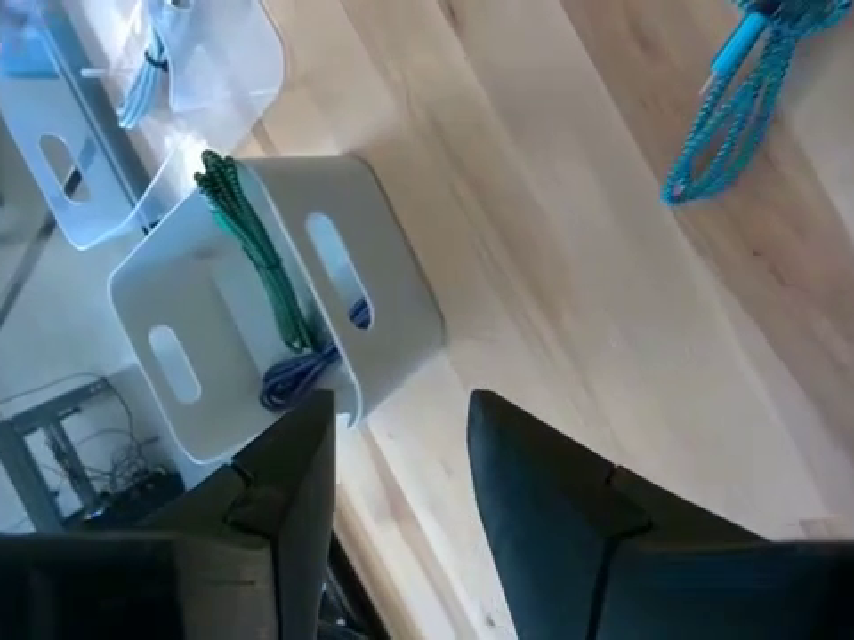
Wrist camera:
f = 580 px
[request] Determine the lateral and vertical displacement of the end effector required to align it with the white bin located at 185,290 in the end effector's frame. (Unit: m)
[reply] 0.134 m to the left, 0.062 m down.
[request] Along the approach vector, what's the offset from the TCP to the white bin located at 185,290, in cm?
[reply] 29.9 cm.
